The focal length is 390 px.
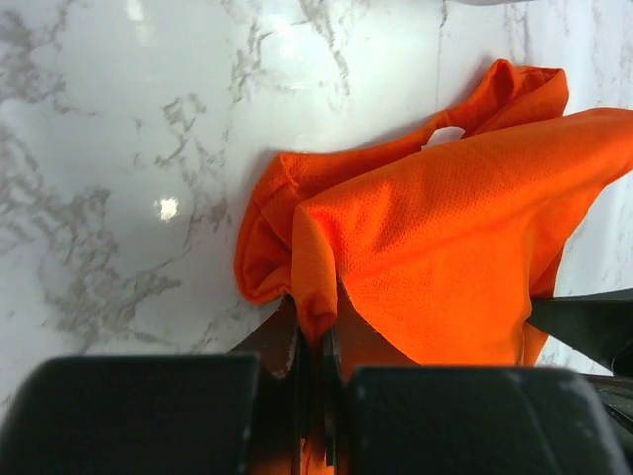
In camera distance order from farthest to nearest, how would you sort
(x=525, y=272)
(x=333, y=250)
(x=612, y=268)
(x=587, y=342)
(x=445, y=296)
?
(x=612, y=268)
(x=587, y=342)
(x=525, y=272)
(x=445, y=296)
(x=333, y=250)

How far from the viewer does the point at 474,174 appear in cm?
15.3

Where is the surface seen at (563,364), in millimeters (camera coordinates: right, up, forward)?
(232, -121, 368)

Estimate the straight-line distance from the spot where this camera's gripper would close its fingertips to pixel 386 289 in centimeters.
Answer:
3.1

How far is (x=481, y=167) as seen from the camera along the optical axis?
15.4cm

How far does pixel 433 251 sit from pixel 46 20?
0.147 metres

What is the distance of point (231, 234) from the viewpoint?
13.2cm

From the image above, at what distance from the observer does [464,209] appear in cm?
14.9

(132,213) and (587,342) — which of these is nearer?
(132,213)

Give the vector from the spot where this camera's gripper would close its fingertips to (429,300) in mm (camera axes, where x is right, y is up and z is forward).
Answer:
(51, -10, 30)

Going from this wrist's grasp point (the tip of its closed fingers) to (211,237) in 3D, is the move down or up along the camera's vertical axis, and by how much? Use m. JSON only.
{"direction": "up", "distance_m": 0.019}

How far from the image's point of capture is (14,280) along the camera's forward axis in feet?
0.319

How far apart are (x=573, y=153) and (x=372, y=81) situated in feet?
0.304

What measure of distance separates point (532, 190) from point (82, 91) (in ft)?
0.529

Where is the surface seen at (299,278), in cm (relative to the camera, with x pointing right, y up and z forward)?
(-0.7, -1.2, 11.6)

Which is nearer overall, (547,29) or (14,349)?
(14,349)

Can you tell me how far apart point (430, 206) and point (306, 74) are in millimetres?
66

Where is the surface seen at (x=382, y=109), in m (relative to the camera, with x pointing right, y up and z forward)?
(0.025, 0.054, 0.162)

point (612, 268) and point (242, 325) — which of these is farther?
point (612, 268)

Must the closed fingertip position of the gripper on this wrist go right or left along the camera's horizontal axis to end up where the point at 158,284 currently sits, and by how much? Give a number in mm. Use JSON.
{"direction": "left", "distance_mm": 49}

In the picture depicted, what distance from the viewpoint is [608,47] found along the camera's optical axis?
290mm

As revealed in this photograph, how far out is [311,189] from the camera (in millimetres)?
144

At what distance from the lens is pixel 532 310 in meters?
0.260

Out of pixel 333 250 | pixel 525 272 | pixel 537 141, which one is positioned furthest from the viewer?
pixel 525 272

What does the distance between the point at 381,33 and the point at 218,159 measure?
8.6 centimetres

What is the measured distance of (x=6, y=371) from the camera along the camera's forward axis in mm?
100
